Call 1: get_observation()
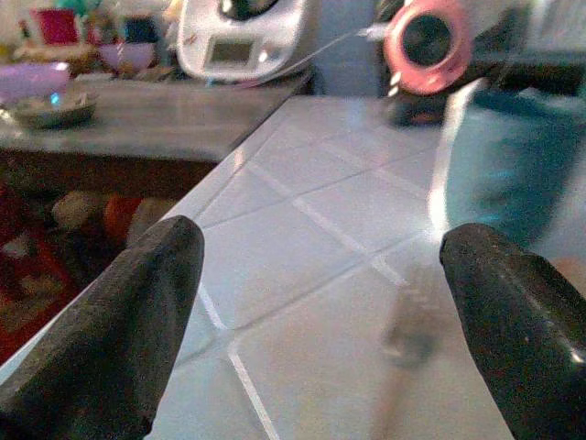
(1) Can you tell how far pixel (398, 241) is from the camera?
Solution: Approximately 253 mm.
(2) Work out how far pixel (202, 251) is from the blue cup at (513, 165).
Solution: Approximately 180 mm.
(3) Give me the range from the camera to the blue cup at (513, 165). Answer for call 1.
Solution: Approximately 200 mm.
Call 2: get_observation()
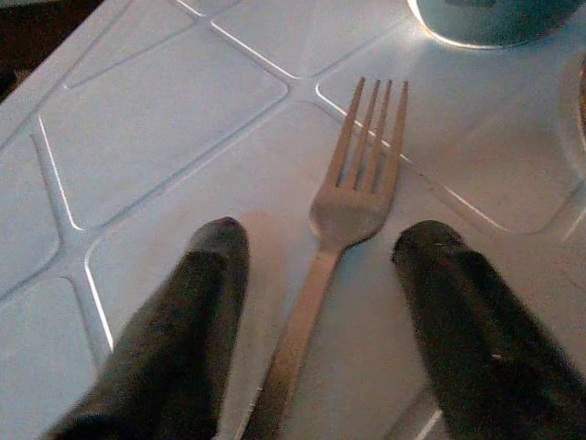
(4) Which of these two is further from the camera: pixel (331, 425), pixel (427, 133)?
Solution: Pixel (427, 133).
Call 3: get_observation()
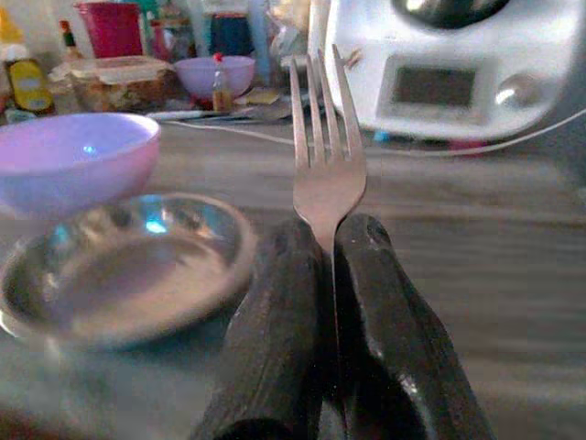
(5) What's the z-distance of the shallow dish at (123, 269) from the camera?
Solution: Approximately 230 mm.
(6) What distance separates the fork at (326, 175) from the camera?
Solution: Approximately 116 mm.
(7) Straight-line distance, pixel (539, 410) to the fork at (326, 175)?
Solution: Approximately 139 mm.
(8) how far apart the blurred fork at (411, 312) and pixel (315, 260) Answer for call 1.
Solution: Approximately 69 mm.
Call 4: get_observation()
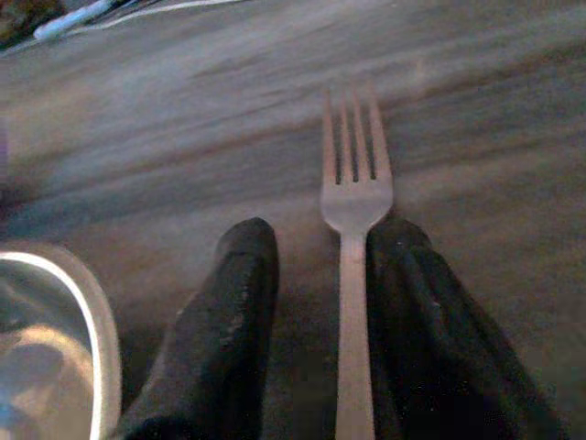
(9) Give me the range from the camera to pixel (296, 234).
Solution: Approximately 118 mm.
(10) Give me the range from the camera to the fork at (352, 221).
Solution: Approximately 114 mm.
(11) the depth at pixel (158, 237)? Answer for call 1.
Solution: Approximately 81 mm.
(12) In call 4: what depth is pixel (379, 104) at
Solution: Approximately 146 mm.
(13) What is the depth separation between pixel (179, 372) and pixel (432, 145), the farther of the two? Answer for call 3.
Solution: Approximately 258 mm.
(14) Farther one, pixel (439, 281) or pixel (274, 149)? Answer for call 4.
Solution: Pixel (274, 149).
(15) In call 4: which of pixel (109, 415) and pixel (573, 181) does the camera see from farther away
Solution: Pixel (573, 181).
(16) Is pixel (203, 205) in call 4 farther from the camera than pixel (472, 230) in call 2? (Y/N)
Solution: Y.
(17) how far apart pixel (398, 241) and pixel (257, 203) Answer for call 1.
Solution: Approximately 123 mm.
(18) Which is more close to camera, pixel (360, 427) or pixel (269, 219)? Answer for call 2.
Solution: Pixel (360, 427).
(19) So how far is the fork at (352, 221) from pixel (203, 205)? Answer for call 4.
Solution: Approximately 61 mm.
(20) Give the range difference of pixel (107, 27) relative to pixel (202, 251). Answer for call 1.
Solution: Approximately 978 mm.
